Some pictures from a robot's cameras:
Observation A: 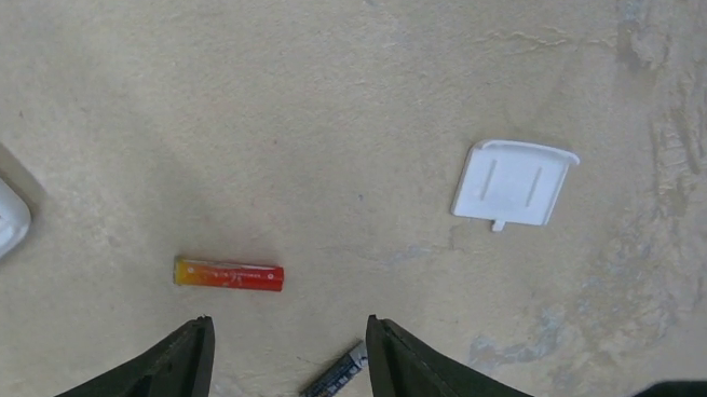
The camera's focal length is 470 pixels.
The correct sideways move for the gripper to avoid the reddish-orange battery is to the right.
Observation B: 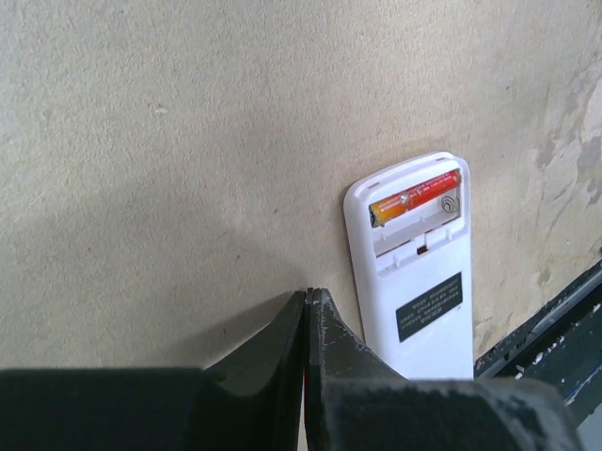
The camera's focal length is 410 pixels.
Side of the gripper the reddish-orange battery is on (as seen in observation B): right
